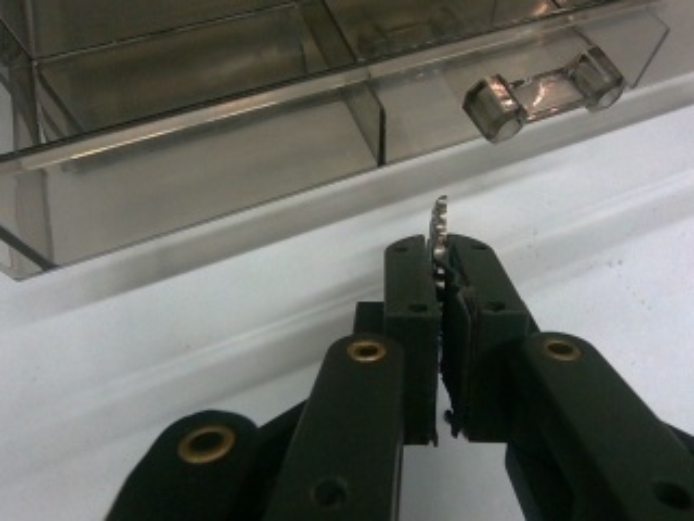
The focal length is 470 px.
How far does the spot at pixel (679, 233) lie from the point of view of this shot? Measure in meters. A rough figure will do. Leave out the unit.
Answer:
0.13
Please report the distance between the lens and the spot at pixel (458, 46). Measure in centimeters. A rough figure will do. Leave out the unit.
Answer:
9
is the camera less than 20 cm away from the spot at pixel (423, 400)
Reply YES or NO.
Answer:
YES.
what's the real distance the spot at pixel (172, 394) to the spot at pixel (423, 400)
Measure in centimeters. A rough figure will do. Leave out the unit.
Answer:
7
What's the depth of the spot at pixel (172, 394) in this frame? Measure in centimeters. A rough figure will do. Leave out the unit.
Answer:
12
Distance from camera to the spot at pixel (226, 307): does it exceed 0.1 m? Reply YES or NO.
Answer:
YES.
